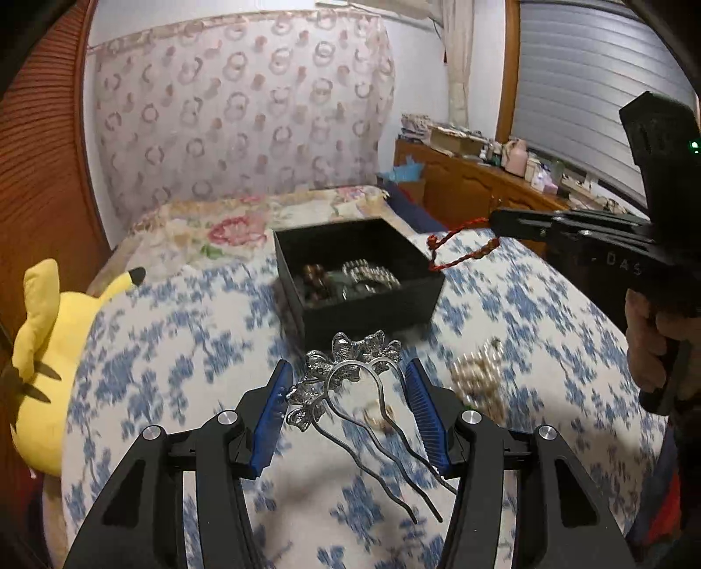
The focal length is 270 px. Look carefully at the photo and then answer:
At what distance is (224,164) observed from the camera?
1.64 meters

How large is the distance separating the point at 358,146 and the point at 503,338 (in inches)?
82.48

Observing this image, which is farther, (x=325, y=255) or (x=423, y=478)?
(x=325, y=255)

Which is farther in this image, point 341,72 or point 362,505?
point 341,72

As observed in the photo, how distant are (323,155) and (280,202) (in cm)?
92.4

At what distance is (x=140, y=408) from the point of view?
15.9cm

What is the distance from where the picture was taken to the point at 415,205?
49.87 inches

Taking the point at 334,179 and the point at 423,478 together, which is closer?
the point at 423,478

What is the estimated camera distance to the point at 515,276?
1.118ft

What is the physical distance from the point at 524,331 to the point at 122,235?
96.20 inches

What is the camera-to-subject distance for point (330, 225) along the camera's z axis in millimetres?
291

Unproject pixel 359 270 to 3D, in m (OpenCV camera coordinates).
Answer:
(0.011, -0.032, 0.307)

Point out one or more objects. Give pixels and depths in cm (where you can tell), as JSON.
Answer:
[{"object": "gold ring", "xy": [377, 423]}, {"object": "black box", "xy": [373, 307], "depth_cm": 20.9}, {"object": "red beaded cord", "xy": [456, 250]}, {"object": "blue-flowered tablecloth", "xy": [184, 350], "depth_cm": 21.1}, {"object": "silver flowered hair comb", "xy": [351, 355], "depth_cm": 13.1}, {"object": "yellow plush toy", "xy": [40, 363]}]

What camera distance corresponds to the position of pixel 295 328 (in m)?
0.24

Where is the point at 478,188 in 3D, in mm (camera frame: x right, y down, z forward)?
(778, -664, 1412)

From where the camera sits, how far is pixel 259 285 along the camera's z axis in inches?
11.44

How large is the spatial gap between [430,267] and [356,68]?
2.11 m

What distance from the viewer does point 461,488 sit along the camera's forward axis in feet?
0.17
